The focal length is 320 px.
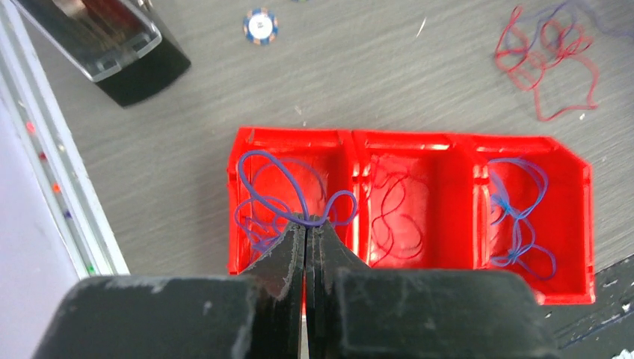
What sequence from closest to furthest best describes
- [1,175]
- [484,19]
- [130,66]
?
[130,66] < [1,175] < [484,19]

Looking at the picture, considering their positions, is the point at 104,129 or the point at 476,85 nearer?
the point at 104,129

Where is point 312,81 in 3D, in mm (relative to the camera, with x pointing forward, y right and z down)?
(384, -6, -117)

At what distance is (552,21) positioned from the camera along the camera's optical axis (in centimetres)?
41.9

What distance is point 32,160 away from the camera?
1.222 feet

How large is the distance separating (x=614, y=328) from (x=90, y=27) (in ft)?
2.16

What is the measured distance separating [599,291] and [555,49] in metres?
0.32

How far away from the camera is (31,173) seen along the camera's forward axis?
37.2 centimetres

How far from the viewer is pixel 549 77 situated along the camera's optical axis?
0.42m

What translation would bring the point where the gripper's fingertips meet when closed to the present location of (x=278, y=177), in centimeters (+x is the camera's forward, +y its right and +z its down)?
(22.4, -4.1, -2.1)

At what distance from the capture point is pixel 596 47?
0.42 meters

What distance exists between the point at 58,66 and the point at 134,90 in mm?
101

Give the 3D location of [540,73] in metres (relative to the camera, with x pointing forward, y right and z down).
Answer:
(0.414, 0.290, -0.138)

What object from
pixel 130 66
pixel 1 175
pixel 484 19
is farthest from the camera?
pixel 484 19

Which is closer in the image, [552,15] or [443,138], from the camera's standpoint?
[443,138]

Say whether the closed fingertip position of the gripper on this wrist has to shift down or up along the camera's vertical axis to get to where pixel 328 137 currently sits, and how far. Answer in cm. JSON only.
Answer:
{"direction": "up", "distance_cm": 6.3}

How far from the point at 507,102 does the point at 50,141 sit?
55.0cm

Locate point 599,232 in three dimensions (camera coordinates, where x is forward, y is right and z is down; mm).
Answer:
(413, 365, 68)

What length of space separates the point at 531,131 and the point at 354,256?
42.0cm

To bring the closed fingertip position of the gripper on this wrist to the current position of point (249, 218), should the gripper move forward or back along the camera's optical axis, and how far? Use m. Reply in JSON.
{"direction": "forward", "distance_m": 0.180}

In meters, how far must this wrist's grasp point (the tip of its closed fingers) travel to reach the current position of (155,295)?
0.12

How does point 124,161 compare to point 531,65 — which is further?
point 531,65

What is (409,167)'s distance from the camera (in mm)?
389

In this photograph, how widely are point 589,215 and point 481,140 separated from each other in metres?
0.13

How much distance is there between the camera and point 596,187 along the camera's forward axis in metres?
0.42

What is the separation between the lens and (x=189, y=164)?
1.202 ft

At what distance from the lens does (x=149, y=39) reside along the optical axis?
302 millimetres
